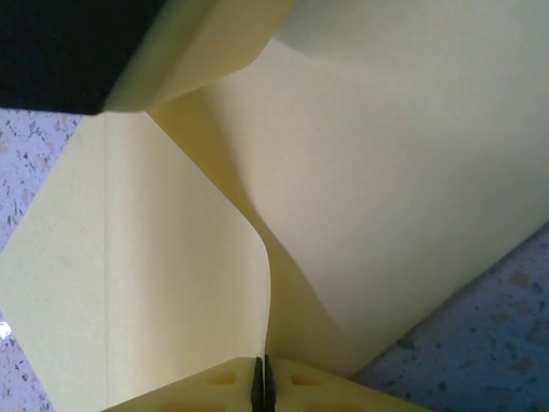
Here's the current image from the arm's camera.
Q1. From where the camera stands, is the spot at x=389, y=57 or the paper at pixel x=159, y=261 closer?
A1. The spot at x=389, y=57.

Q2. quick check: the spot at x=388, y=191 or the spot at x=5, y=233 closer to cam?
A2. The spot at x=388, y=191.

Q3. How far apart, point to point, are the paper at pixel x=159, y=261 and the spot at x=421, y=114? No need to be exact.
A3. About 3 in.

